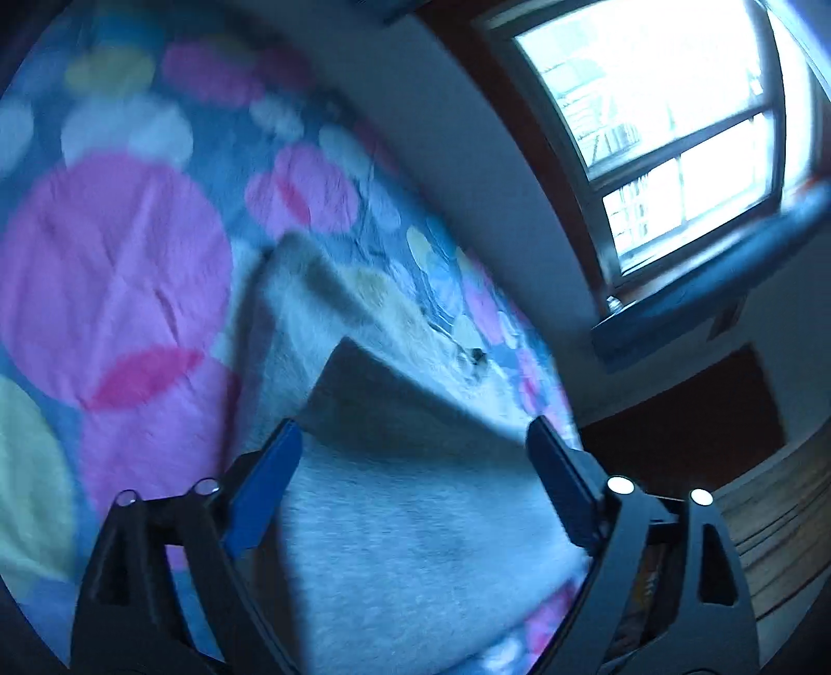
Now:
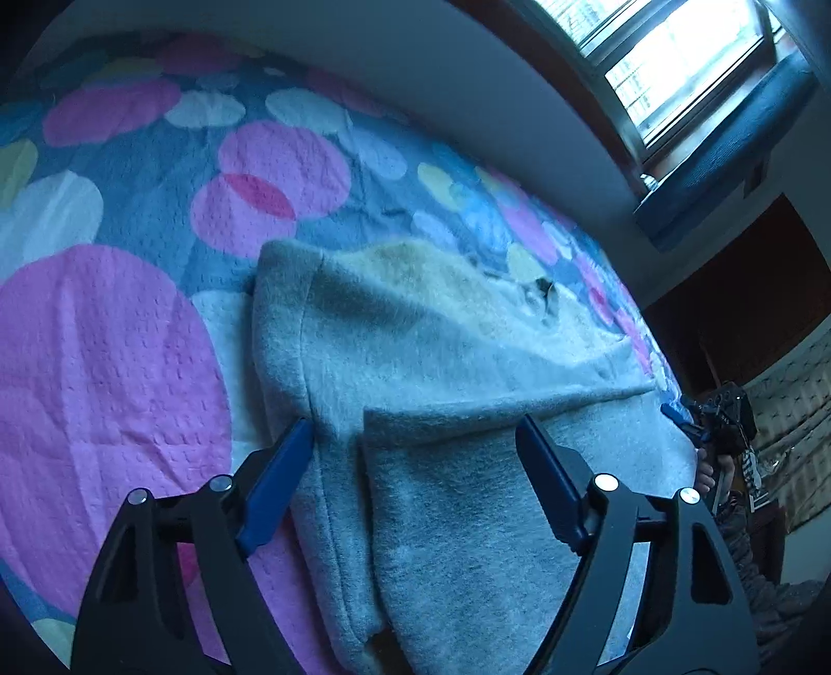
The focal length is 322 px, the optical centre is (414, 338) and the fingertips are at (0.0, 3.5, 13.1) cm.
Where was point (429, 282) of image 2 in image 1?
[384, 306]
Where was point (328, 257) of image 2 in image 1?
[325, 255]
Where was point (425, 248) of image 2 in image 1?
[389, 284]
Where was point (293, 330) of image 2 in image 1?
[286, 288]
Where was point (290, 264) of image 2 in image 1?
[301, 246]
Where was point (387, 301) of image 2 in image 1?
[350, 300]
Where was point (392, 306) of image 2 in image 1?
[352, 305]
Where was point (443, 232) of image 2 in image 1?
[408, 282]
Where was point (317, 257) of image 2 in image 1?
[319, 251]
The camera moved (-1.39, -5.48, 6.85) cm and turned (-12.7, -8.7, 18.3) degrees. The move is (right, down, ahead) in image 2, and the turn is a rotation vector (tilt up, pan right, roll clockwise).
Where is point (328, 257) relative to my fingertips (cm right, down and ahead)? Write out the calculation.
Same point in image 1: (325, 255)
Lens distortion: small
With the camera's turn undone = (325, 255) rotated by (12.7, 8.7, -18.3) degrees = (337, 206)
Shift in y = 206 - 257 = -51 px
Pixels from centre = 206 - 338 = -132 px
Depth = (focal length * move down - pixels from centre * move ahead) / shift = (322 * (-5.48) - (-132) * 6.85) / (-51) = (-1764.56 - (-904.2)) / (-51) = -860.36 / (-51) = 16.9 cm
Right of the camera ~ -4.7 cm
Down from the camera ~ -4.4 cm
Offset = (right, down, depth) - fingertips = (-4.7, -4.4, 16.9) - (0.0, 3.5, 13.1) = (-4.7, -7.9, 3.8) cm
Between the fingers? no
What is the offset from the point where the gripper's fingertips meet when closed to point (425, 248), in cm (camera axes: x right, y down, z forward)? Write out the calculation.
Same point in image 1: (389, 284)
Lens distortion: small
With the camera's turn undone = (389, 284) rotated by (12.7, 8.7, -18.3) degrees = (409, 212)
Shift in y = 212 - 248 = -36 px
Pixels from centre = 212 - 338 = -126 px
Depth = (focal length * move down - pixels from centre * move ahead) / shift = (322 * (-5.48) - (-126) * 6.85) / (-36) = (-1764.56 - (-863.1)) / (-36) = -901.46 / (-36) = 25.0 cm
Right of the camera = (x - centre x) * depth / focal length = (425 - 414) * 25.0 / 322 = 0.9 cm
Down from the camera = (y - centre y) * depth / focal length = (248 - 338) * 25.0 / 322 = -7.0 cm
Offset = (right, down, depth) - fingertips = (0.9, -7.0, 25.0) - (0.0, 3.5, 13.1) = (0.9, -10.5, 11.9) cm
Between the fingers? no
